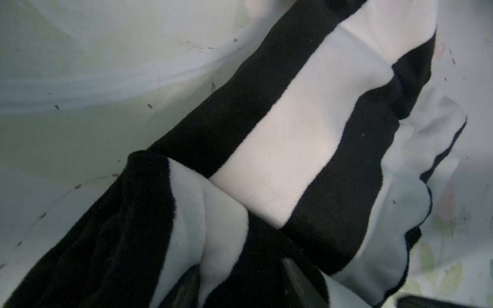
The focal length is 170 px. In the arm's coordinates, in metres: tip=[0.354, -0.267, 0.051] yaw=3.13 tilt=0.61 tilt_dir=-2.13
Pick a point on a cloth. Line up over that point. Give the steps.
Cloth: pixel (293, 146)
Spot straight below the gripper: (242, 257)
Error right in the image ≈ 0.048 m
Error up in the image ≈ 0.062 m
Image right, in the arm's axes = (cos(yaw), sin(yaw)) = (cos(3.13), sin(3.13)) = (-1.000, 0.012)
Image up, in the arm's axes = (-sin(yaw), cos(yaw)) = (-0.012, -1.000)
Move = error right × image right + error up × image up = 0.048 × (-1.000, 0.012) + 0.062 × (-0.012, -1.000) = (-0.049, -0.061) m
Goal = tip + move = (0.354, -0.267) + (-0.049, -0.061) = (0.305, -0.328) m
Length of the move = √((-0.049)² + (-0.061)²) = 0.078 m
Lined up before moving (within 0.02 m)? 0.078 ≥ 0.02, so no
